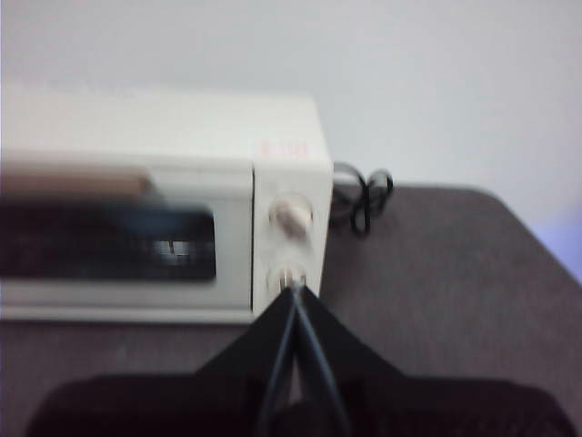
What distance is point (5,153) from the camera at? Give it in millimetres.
312 millimetres
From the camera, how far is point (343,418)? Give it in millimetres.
70 millimetres
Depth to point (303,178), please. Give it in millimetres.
326 millimetres
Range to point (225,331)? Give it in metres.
0.443 metres
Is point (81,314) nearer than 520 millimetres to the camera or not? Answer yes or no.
Yes
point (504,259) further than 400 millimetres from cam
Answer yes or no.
Yes
